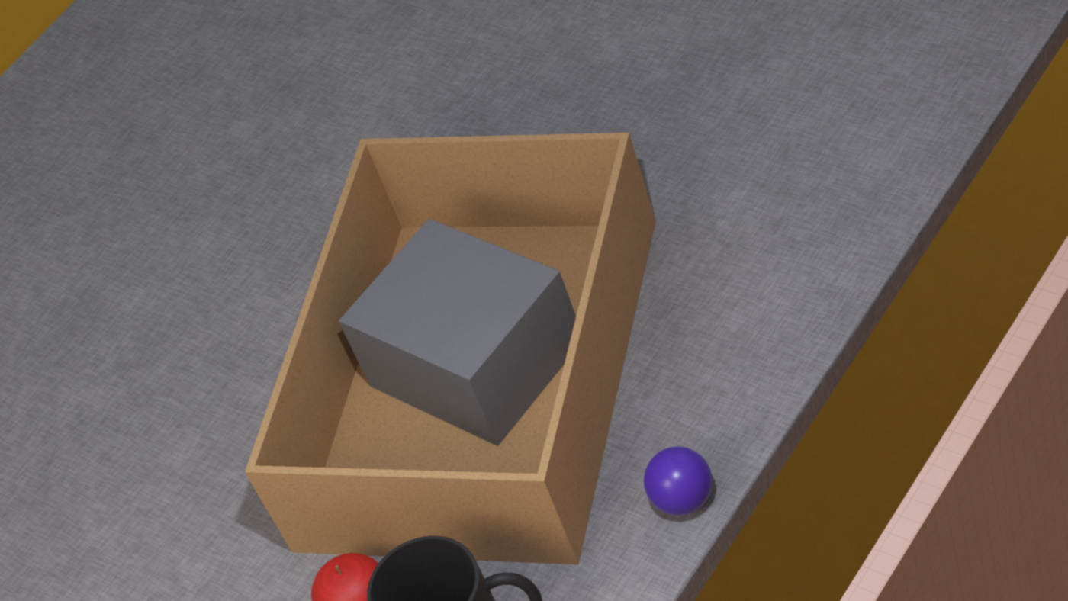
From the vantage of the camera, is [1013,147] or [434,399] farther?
[1013,147]

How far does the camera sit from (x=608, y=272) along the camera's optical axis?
1860 mm

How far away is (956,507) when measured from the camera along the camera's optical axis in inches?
55.86

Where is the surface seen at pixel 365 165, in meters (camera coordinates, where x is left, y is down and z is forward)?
(0.157, -0.125, 1.995)

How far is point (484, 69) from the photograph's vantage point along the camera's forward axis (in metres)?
2.21

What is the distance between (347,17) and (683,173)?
0.48 meters

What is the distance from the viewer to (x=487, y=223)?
6.726 feet

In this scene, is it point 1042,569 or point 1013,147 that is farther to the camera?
point 1013,147

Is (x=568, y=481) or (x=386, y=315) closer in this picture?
(x=568, y=481)

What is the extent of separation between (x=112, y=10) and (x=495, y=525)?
952 mm

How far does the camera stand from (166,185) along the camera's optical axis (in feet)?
7.25

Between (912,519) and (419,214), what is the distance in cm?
79.9

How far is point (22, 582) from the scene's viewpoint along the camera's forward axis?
1.91 m

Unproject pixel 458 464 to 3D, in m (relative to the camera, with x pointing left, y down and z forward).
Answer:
(0.066, 0.143, 1.875)

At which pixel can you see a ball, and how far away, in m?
[677,480], 1.746 m

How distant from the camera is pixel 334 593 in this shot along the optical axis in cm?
174.7

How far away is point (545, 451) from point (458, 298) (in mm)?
214

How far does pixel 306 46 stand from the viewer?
2.30 m
